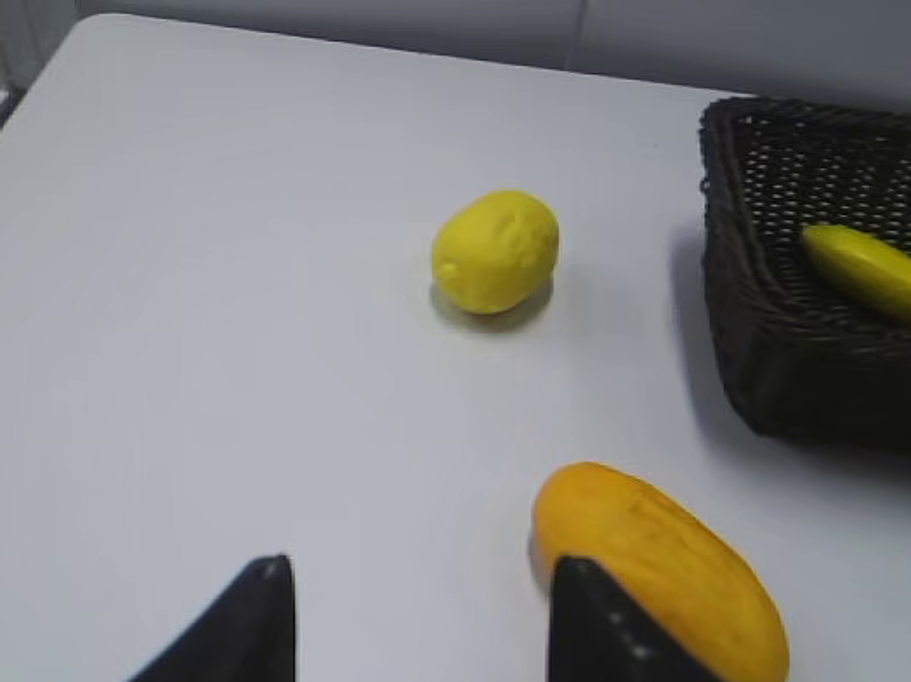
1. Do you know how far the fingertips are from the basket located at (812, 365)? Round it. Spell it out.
Twelve inches
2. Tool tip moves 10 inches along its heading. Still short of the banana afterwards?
Yes
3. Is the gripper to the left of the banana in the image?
Yes
